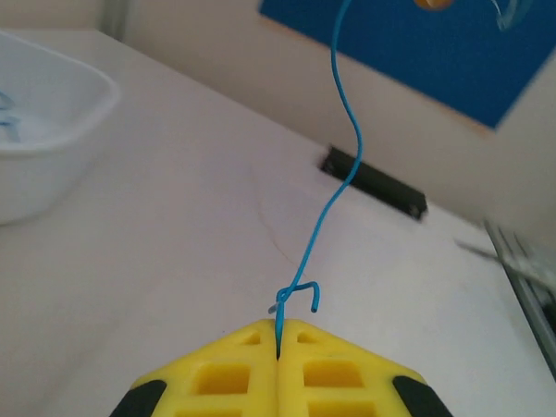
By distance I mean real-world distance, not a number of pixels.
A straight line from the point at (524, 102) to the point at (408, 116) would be 161 mm long.
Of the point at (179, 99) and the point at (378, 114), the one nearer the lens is the point at (179, 99).
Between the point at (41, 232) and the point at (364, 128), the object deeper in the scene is the point at (364, 128).
